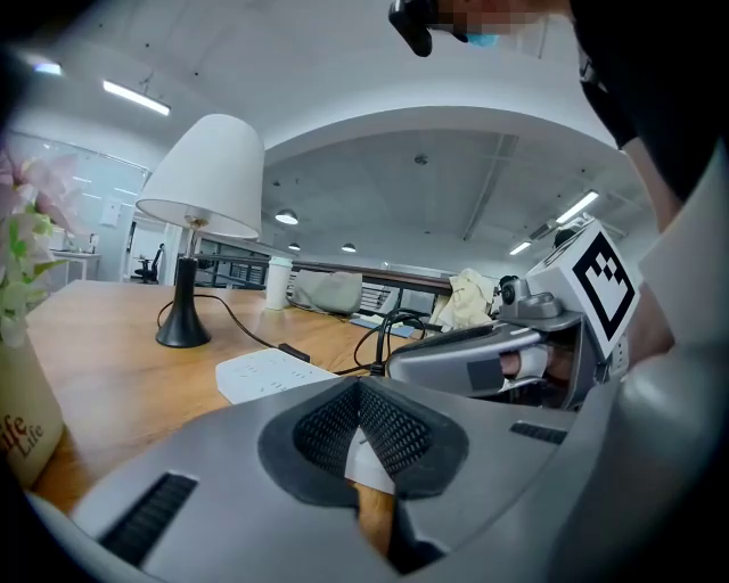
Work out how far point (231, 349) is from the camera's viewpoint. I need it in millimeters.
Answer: Its depth is about 235 millimeters.
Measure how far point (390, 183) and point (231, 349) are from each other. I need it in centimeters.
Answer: About 391.3 centimeters.
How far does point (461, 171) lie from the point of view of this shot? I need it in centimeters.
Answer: Approximately 244.3 centimeters.
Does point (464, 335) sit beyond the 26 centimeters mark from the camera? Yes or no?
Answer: no
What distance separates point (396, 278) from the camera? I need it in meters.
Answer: 0.828 meters from the camera.
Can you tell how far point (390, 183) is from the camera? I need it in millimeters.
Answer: It's roughly 3241 millimeters from the lens.
